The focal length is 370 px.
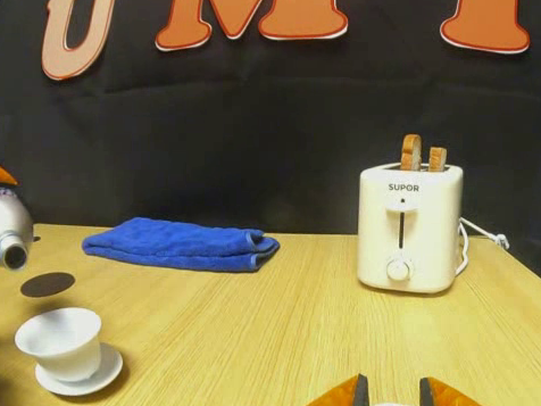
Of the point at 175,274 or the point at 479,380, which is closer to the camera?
the point at 479,380

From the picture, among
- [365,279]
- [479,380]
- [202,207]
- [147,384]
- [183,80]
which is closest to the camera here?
[479,380]

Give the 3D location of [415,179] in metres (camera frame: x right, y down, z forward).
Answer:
(0.162, -0.032, 0.388)

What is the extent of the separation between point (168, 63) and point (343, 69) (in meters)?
0.345

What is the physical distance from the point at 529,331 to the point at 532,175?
407mm

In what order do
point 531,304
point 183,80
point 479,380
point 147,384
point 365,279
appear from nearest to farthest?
point 479,380 < point 147,384 < point 531,304 < point 365,279 < point 183,80

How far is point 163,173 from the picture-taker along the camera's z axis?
73.9 centimetres

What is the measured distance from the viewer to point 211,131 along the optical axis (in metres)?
0.686

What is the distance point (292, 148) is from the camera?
26.02 inches

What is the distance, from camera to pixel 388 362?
10.77 inches

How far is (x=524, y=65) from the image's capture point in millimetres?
481

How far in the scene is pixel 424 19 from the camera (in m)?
0.513

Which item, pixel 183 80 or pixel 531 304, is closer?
pixel 531 304

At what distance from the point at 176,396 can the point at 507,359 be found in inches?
11.16

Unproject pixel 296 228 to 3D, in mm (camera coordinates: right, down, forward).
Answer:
(49, 55, 715)

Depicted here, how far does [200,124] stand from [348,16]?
1.138ft

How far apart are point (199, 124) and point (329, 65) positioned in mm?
270

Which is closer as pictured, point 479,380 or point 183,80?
point 479,380

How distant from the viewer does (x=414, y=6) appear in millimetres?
509

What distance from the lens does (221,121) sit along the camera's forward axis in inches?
26.59

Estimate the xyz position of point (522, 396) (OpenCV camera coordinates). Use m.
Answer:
(0.175, 0.167, 0.187)

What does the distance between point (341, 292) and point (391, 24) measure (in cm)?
49.8

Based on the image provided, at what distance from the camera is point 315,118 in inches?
24.91
